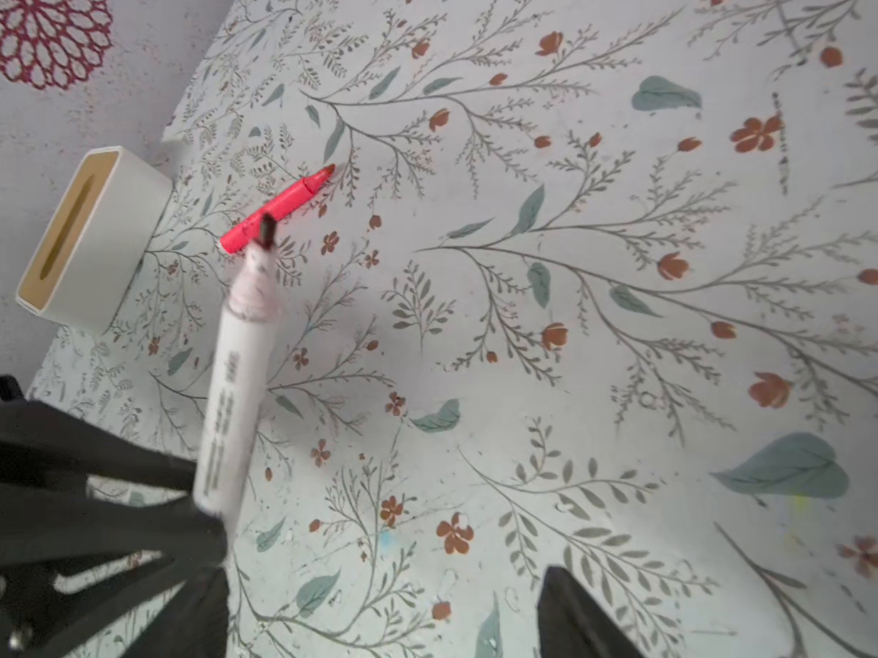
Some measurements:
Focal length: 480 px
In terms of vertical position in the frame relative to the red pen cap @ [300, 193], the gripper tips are further down.
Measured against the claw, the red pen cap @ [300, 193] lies left.
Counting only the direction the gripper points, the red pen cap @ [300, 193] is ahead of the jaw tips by 30 centimeters.
